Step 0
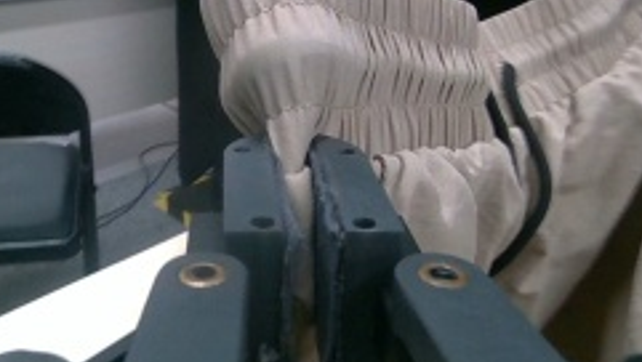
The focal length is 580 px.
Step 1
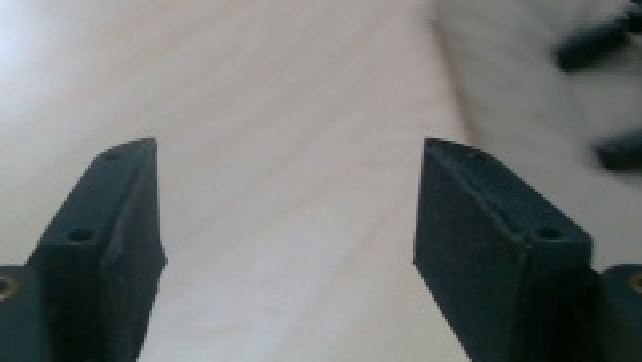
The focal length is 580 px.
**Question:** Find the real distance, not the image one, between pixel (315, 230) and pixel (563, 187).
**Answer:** approx. 0.14 m

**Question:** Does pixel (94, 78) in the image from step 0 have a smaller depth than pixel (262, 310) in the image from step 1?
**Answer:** no

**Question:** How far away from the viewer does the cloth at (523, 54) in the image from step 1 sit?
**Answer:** approx. 0.39 m

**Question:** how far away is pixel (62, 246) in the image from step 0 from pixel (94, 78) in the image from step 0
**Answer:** approx. 0.89 m

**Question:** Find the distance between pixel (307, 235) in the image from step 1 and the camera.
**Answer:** approx. 0.31 m

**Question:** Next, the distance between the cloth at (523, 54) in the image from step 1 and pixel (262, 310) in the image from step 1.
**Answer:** approx. 0.24 m

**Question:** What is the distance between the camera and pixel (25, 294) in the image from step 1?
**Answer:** approx. 0.06 m

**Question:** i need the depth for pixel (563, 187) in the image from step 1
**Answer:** approx. 0.33 m

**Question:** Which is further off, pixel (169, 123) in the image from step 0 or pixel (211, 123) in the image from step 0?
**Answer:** pixel (169, 123) in the image from step 0

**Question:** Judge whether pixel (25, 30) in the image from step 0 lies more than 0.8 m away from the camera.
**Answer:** yes

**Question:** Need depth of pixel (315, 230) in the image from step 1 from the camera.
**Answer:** approx. 0.31 m

